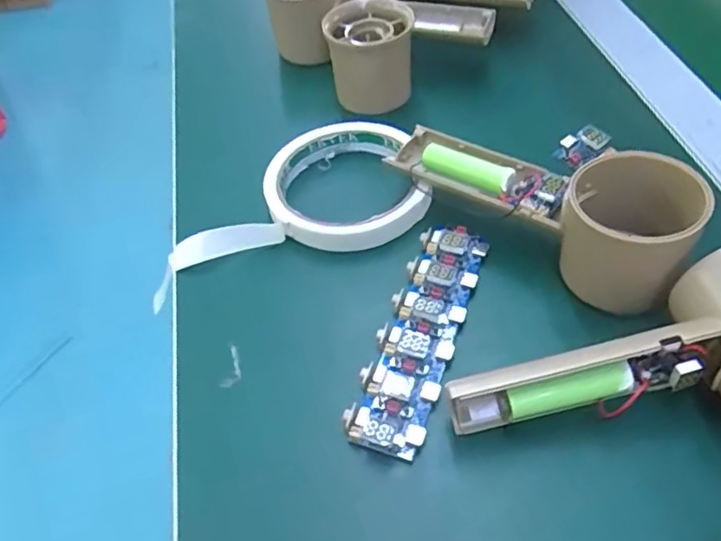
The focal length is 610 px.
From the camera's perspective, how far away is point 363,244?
12.92 inches

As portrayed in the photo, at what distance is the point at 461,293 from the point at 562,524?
4.39 inches

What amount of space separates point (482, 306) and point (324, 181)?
13.5 cm

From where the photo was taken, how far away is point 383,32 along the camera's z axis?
386 mm

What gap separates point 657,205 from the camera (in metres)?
0.269

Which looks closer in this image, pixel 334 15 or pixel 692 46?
pixel 334 15

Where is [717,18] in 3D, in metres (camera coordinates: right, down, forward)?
(0.818, -0.578, 1.408)

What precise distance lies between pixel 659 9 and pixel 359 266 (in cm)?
149.3

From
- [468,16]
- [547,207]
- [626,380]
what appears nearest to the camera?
[626,380]

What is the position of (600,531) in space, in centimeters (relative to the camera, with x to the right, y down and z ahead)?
(9.6, 10.5, 24.6)

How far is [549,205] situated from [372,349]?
11.1 centimetres

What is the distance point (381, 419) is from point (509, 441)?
2.15 inches

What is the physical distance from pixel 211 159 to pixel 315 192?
0.900m

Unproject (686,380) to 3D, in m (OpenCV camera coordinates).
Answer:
(0.129, 0.043, 0.242)

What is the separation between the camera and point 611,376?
0.243m

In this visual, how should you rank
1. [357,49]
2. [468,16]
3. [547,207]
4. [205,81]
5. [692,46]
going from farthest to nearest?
[692,46], [205,81], [468,16], [357,49], [547,207]

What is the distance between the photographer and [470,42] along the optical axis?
41.7cm

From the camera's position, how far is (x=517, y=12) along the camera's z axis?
1.400 ft

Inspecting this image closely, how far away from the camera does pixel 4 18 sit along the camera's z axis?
1.778 metres

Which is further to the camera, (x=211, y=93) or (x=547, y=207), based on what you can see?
(x=211, y=93)

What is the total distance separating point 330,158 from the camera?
1.248ft

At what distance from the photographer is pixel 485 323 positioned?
0.316 m

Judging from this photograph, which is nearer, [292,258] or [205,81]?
[292,258]
